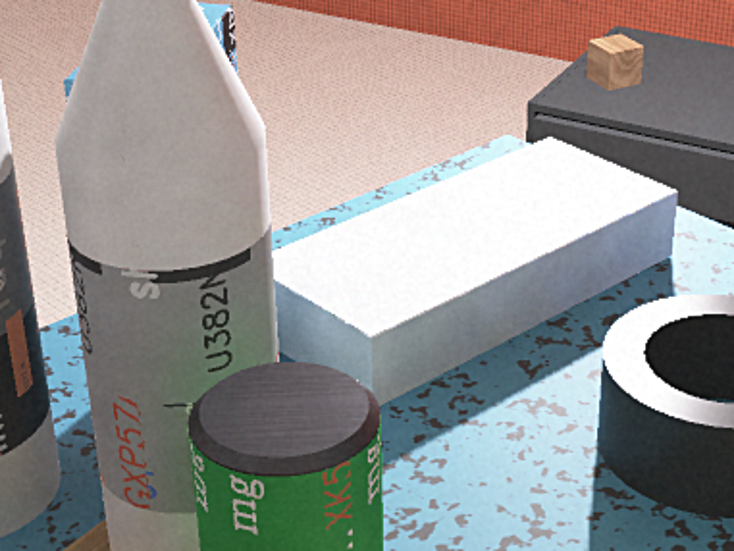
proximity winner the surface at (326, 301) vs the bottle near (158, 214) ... bottle near (158, 214)
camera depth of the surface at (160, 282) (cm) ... 57
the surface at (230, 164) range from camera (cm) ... 56
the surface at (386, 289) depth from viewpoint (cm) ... 77
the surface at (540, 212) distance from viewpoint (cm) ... 83
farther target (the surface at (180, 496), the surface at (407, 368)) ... surface at (407, 368)
